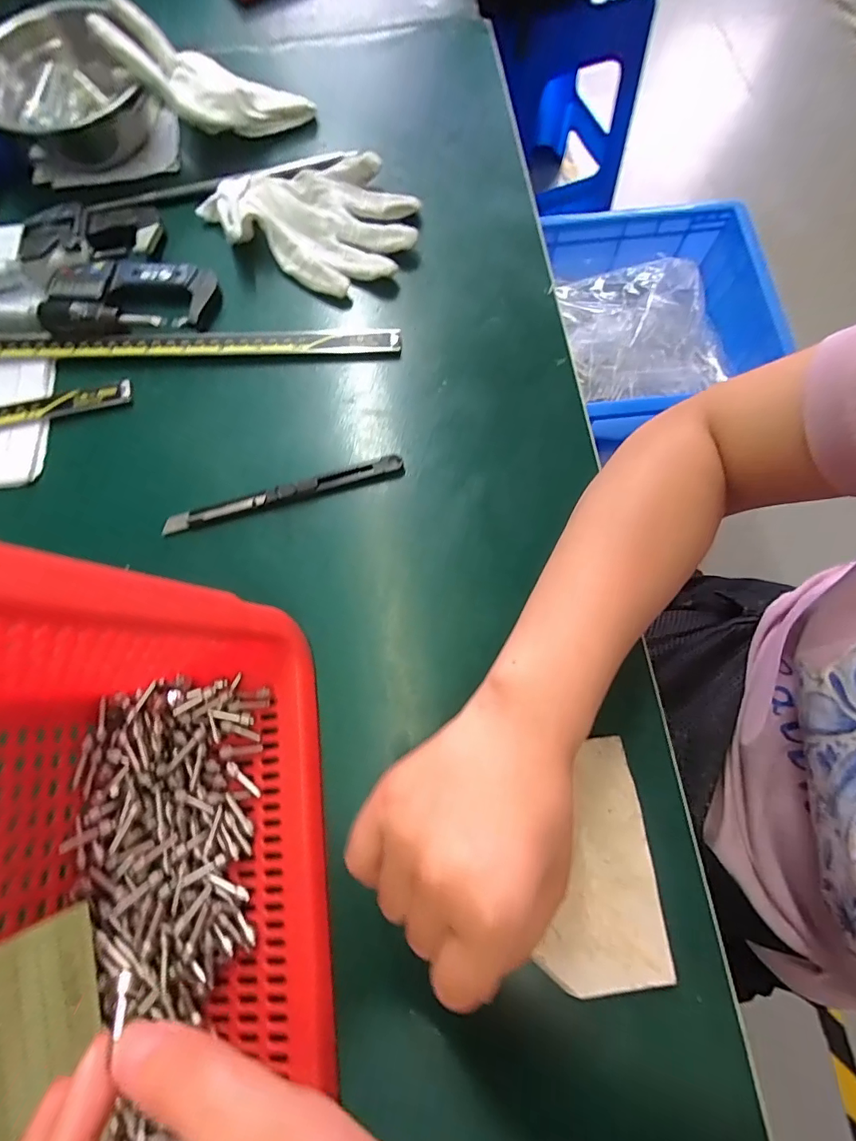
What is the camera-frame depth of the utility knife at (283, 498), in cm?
30.6
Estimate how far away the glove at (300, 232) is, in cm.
36.0
